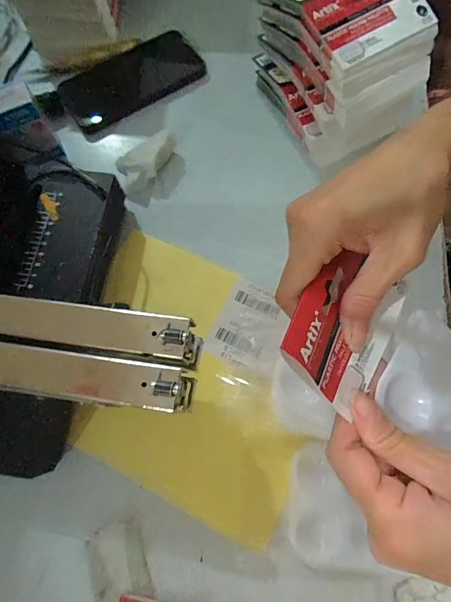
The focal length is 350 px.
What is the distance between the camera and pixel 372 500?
0.162 m

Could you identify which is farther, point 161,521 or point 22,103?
point 22,103

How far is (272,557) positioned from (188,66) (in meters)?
0.497

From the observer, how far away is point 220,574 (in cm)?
26.6

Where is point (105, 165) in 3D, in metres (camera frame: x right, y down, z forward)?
(-0.130, -0.147, 0.383)

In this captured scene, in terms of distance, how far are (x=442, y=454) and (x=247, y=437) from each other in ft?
0.522

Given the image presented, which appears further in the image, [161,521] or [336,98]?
[336,98]

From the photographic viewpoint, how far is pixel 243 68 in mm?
415

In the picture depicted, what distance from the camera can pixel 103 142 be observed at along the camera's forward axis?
1.296 feet

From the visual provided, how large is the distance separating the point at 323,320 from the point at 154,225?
23.8 cm

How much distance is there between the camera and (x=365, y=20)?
293mm

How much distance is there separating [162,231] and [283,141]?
16.8cm

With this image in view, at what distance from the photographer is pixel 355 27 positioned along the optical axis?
29.0 centimetres

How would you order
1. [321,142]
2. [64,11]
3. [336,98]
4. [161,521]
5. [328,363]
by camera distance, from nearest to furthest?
[328,363], [161,521], [336,98], [321,142], [64,11]

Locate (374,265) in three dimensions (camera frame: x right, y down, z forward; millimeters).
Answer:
(77, -18, 183)

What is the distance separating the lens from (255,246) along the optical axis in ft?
1.161

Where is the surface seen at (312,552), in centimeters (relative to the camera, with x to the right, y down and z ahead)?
(6.6, 18.9, 26.7)

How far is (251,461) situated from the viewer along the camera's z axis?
0.291 m

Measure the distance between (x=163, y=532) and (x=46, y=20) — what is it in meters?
0.540

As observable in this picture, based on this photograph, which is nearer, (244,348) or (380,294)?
(380,294)

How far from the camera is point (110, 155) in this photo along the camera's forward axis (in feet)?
1.265

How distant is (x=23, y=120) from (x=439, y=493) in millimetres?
426

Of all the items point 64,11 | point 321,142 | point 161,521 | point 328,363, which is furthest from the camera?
point 64,11
